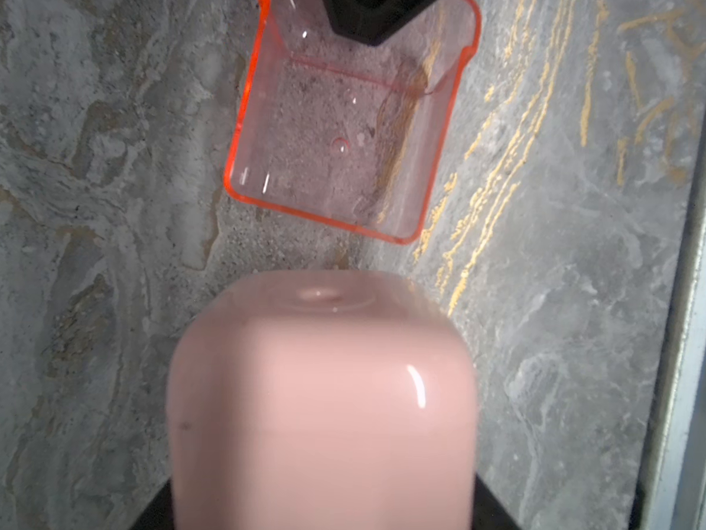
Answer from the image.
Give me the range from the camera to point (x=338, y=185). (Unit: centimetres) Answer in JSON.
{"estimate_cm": 13.1}
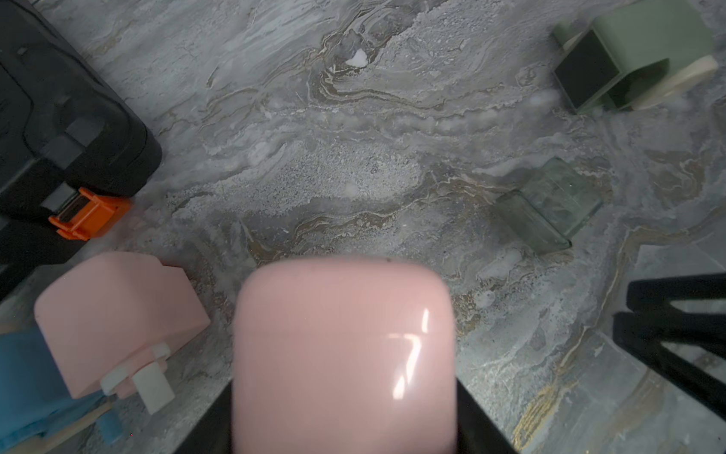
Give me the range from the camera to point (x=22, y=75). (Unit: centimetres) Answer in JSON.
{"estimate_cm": 18.1}
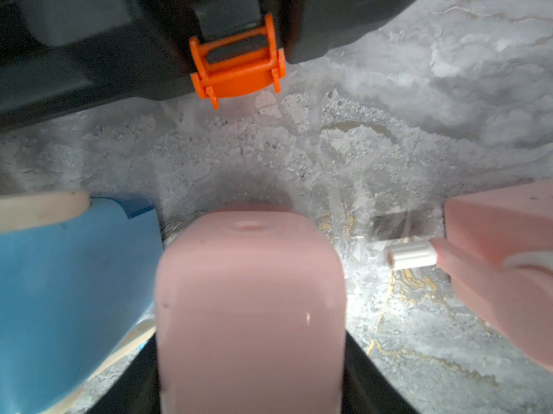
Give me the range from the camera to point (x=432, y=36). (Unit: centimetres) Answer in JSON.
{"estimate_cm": 12.0}
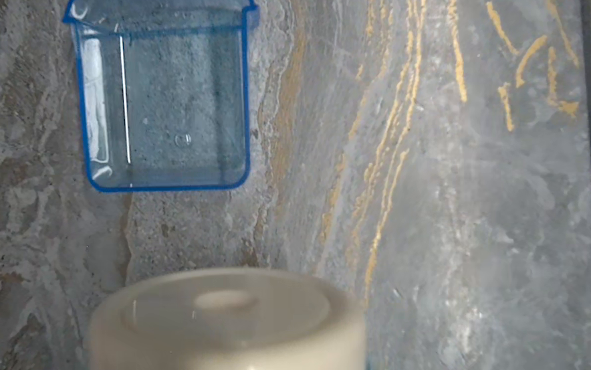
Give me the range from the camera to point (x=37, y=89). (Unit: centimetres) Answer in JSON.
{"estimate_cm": 15.1}
